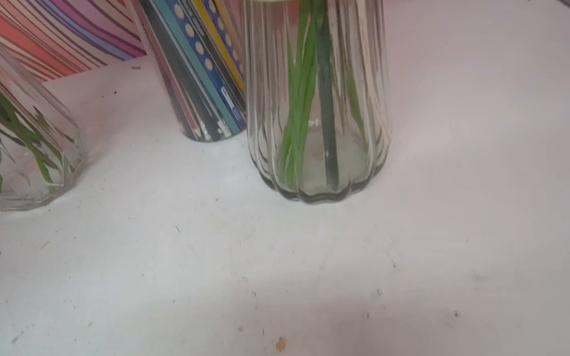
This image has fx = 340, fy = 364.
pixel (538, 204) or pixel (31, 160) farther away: pixel (31, 160)
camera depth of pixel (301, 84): 8 inches
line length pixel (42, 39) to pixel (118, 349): 18 inches
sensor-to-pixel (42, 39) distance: 18 inches
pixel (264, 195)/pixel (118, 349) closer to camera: pixel (118, 349)
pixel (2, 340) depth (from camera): 9 inches
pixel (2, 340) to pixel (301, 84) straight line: 10 inches
